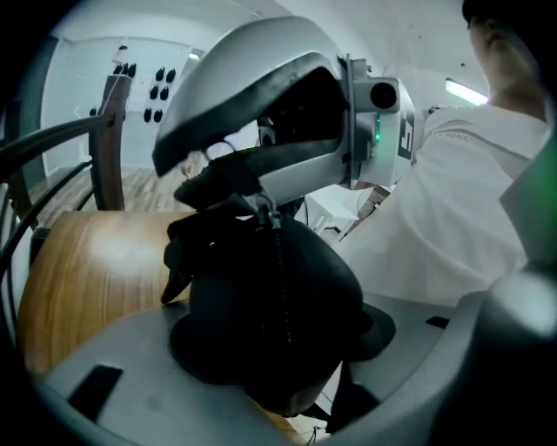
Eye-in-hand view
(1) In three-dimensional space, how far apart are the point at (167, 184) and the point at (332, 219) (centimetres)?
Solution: My estimate is 261.2 cm.
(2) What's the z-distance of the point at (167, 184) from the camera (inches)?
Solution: I'd estimate 71.9 in.
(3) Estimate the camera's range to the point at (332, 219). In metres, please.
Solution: The point at (332, 219) sits about 1.171 m away.
